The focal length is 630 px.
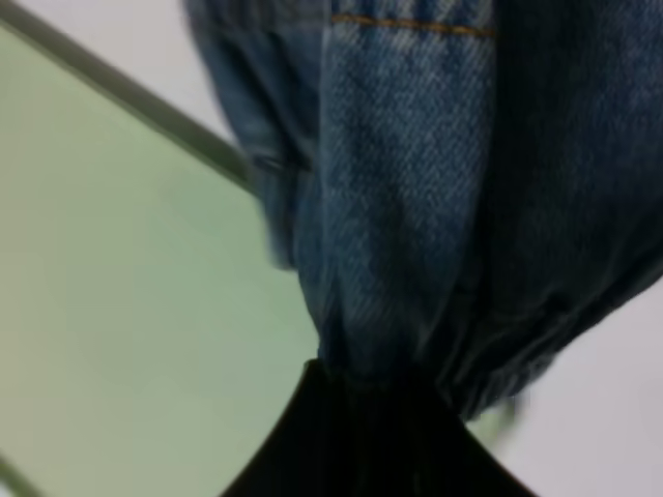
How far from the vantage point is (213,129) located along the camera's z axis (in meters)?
0.246

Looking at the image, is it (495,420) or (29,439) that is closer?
(495,420)

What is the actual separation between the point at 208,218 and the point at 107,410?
118mm

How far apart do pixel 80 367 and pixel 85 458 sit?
0.051 m

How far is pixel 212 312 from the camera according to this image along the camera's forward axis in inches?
10.20

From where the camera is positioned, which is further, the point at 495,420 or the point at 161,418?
the point at 161,418

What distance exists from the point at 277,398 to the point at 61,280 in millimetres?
119

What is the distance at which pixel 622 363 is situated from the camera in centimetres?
19.6

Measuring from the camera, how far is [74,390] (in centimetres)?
30.9

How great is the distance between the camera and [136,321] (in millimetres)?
279

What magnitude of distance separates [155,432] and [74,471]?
0.069 m

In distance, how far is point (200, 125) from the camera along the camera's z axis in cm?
24.9

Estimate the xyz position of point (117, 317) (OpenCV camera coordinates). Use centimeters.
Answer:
(-9.6, 3.2, 28.4)

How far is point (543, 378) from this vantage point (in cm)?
21.0

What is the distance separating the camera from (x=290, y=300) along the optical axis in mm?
244

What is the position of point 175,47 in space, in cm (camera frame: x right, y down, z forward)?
(-6.0, -7.6, 24.3)

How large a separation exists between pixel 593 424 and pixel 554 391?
1.5cm

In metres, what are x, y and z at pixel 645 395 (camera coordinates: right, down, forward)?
(0.096, 0.046, 0.195)

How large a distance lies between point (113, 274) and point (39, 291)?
0.050m

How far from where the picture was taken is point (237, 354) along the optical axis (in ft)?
0.850
